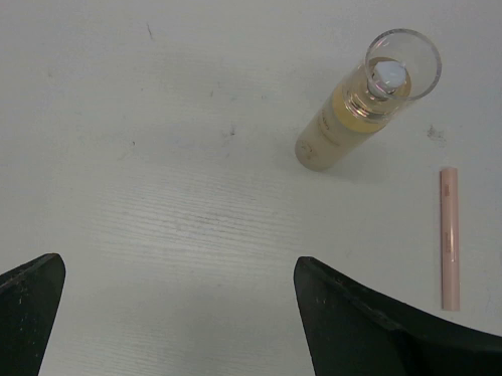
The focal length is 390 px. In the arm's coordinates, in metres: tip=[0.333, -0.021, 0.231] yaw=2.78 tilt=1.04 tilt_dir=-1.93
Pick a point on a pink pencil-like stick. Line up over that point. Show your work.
Pink pencil-like stick: pixel (449, 174)
Where the gripper would land: (189, 273)
Gap right in the picture ≈ 0.240 m
Gap up in the picture ≈ 0.092 m
Picture right, in the arm's axes = (cos(yaw), sin(yaw)) = (cos(2.78), sin(2.78)) = (-0.935, 0.354)
Picture up, in the arm's axes = (-sin(yaw), cos(yaw)) = (-0.354, -0.935)
Move = gap right × picture right + gap up × picture up = 0.240 × (-0.935, 0.354) + 0.092 × (-0.354, -0.935) = (-0.257, -0.001) m
Target = tip + move = (0.333, -0.021) + (-0.257, -0.001) = (0.076, -0.022) m
Distance to move = √((-0.257)² + (-0.001)²) = 0.257 m
Already lined up (within 0.02 m)? 0.257 ≥ 0.02, so no
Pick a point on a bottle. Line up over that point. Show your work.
Bottle: pixel (399, 71)
Where the gripper would land: (189, 273)
Gap right in the picture ≈ 0.119 m
Gap up in the picture ≈ 0.108 m
Picture right, in the arm's axes = (cos(yaw), sin(yaw)) = (cos(2.78), sin(2.78)) = (-0.935, 0.354)
Picture up, in the arm's axes = (-sin(yaw), cos(yaw)) = (-0.354, -0.935)
Move = gap right × picture right + gap up × picture up = 0.119 × (-0.935, 0.354) + 0.108 × (-0.354, -0.935) = (-0.149, -0.059) m
Target = tip + move = (0.333, -0.021) + (-0.149, -0.059) = (0.184, -0.080) m
Distance to move = √((-0.149)² + (-0.059)²) = 0.160 m
Already lined up (within 0.02 m)? 0.160 ≥ 0.02, so no
